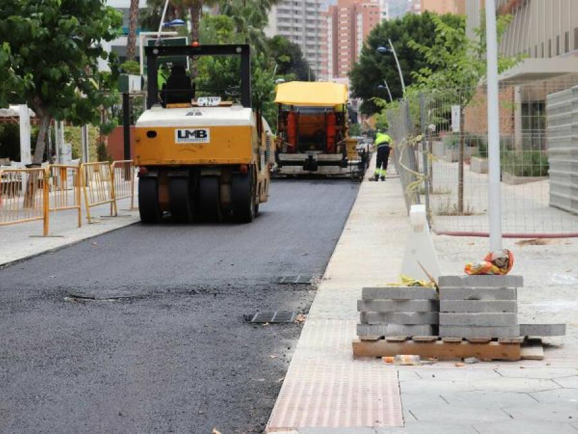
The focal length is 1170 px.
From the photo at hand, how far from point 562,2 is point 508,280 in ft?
127

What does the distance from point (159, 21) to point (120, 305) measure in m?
51.7

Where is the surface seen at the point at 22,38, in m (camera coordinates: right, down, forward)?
(-4.83, -3.24, 21.21)

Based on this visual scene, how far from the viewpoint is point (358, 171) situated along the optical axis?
41.2 meters

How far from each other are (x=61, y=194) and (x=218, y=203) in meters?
2.76

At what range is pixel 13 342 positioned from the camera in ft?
29.4

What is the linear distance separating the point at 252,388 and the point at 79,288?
5281mm

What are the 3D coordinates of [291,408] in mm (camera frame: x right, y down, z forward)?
(12, 1062, 6518)

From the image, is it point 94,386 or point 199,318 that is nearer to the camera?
point 94,386

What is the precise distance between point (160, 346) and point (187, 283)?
377 centimetres

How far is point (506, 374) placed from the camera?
24.0 feet

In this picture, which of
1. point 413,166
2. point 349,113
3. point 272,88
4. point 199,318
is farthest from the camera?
point 272,88

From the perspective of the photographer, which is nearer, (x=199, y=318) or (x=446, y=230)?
(x=199, y=318)

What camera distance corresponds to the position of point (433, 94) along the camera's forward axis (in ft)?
62.6

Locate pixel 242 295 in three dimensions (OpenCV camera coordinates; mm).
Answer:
(-456, 767, 11477)

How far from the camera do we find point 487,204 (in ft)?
74.2

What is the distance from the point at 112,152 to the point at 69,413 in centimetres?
4888

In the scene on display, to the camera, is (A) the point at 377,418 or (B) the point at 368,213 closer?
(A) the point at 377,418

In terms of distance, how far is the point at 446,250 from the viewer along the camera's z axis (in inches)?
596

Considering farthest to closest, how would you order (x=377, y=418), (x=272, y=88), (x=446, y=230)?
1. (x=272, y=88)
2. (x=446, y=230)
3. (x=377, y=418)

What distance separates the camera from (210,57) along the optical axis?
59426 millimetres

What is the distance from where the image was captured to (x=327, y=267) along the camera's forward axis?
13.6m

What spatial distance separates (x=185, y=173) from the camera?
20979 mm
